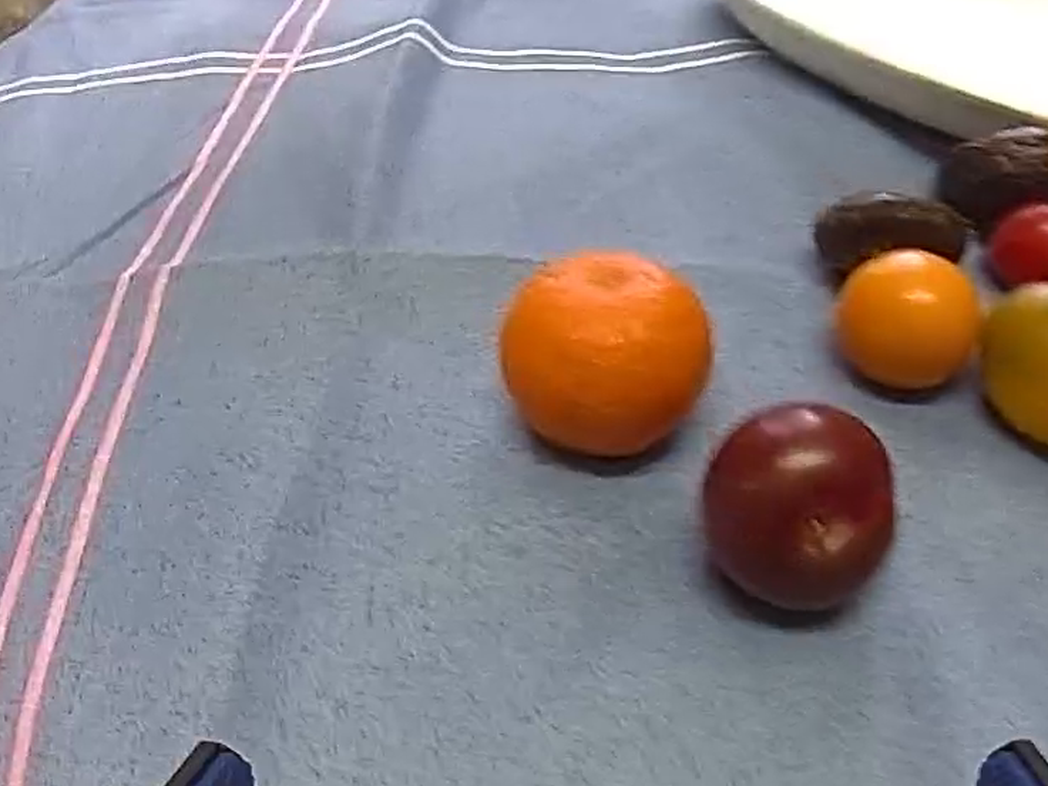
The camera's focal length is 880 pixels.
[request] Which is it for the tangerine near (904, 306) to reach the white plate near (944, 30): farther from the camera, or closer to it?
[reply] Farther
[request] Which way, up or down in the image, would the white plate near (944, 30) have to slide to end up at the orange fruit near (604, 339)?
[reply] Down
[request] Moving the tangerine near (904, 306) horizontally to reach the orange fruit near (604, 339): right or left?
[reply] Left
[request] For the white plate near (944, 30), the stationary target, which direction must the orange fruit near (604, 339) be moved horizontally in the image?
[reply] Right
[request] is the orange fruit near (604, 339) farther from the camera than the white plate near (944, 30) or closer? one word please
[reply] Closer
